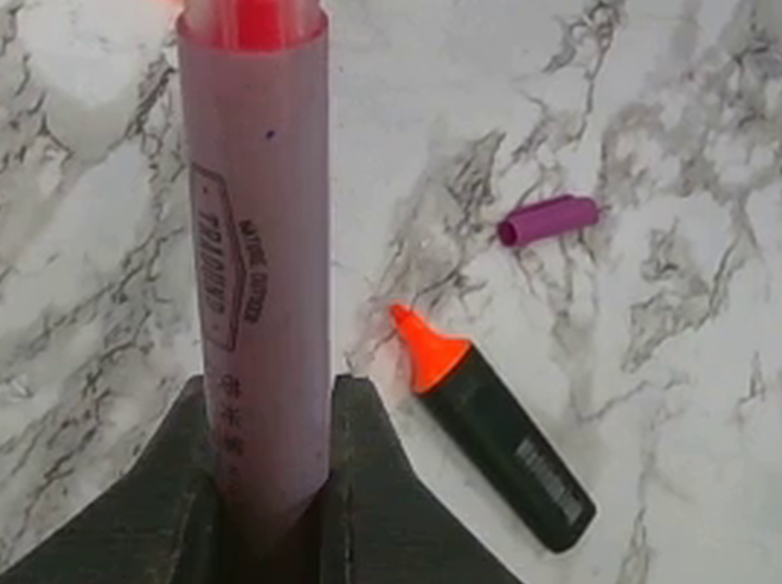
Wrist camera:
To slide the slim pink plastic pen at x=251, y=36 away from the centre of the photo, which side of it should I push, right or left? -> right
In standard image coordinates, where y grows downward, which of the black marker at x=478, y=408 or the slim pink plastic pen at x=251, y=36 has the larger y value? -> the black marker
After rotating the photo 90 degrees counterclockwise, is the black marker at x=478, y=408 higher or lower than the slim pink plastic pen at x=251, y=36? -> higher
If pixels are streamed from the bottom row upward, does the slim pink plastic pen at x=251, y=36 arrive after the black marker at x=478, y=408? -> yes
